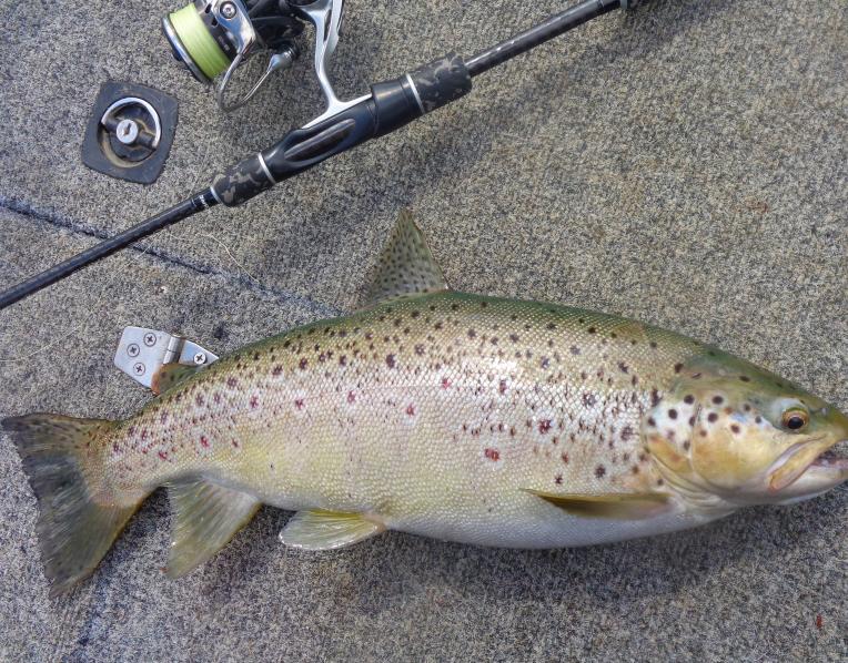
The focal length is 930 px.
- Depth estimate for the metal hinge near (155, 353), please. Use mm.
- Estimated at 653 mm.
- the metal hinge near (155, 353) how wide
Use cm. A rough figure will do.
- Approximately 4 cm.
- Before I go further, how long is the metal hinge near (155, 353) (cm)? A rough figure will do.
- I make the metal hinge near (155, 353) about 7 cm.
